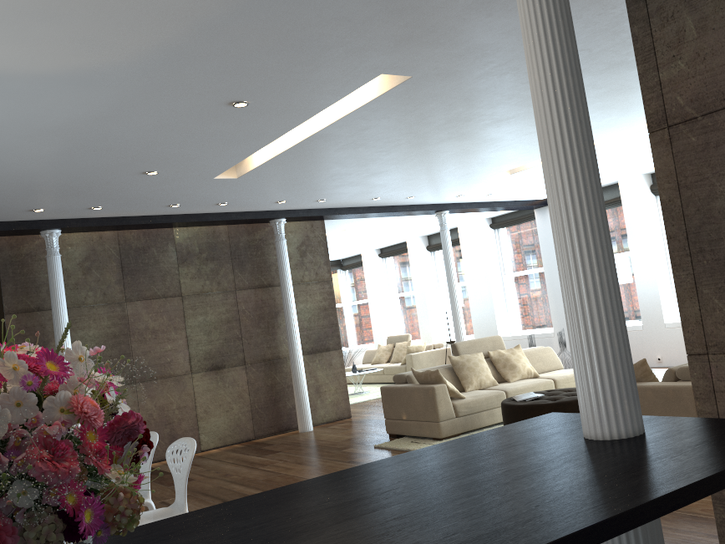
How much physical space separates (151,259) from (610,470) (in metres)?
8.29

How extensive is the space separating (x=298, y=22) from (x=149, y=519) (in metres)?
2.87

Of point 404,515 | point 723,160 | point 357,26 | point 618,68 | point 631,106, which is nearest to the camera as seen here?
point 404,515

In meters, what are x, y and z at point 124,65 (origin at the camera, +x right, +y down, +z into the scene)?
(-1.35, -1.17, 4.20)

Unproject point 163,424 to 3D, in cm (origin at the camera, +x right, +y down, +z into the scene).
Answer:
(-247, 190, 920)

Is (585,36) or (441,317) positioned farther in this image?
(441,317)

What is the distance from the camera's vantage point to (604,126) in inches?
301

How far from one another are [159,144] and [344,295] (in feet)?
44.4

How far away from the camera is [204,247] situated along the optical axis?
32.1 ft

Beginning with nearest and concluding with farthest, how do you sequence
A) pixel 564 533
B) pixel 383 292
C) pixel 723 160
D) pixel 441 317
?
pixel 564 533, pixel 723 160, pixel 441 317, pixel 383 292

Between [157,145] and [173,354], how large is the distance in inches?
160

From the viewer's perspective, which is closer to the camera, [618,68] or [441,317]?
[618,68]

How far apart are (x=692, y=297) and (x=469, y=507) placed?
2048 mm

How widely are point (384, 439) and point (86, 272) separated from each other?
4089 mm

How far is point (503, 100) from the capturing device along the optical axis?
6095mm

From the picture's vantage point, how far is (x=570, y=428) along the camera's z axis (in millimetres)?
2418

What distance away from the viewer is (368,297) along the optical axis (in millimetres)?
17880

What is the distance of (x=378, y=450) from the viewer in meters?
7.76

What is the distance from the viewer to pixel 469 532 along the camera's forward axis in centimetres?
147

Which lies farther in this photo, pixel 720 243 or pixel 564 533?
pixel 720 243

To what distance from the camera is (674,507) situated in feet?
5.07

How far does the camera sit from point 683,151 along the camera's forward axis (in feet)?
10.6

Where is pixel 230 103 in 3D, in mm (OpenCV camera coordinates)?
(-916, -1175, 5144)
